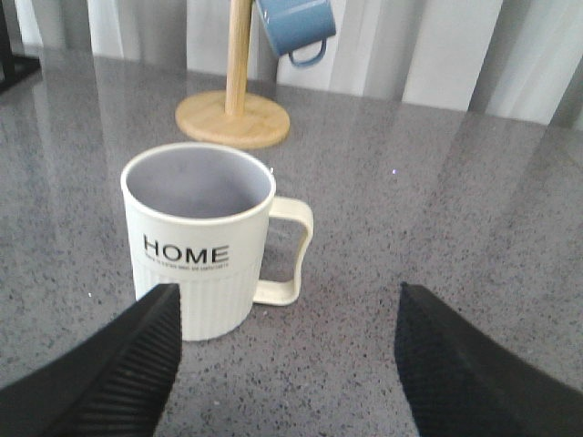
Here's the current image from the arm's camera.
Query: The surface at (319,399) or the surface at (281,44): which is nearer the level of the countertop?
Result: surface at (319,399)
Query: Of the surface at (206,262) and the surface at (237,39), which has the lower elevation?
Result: surface at (206,262)
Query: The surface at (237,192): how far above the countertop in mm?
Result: 70
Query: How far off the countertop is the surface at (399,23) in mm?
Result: 98
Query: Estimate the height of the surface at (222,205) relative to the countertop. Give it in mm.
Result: 54
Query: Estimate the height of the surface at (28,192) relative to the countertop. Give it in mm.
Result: 0
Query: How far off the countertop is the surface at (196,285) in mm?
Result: 54
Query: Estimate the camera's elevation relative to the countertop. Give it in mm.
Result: 238
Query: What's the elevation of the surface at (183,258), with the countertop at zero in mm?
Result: 74
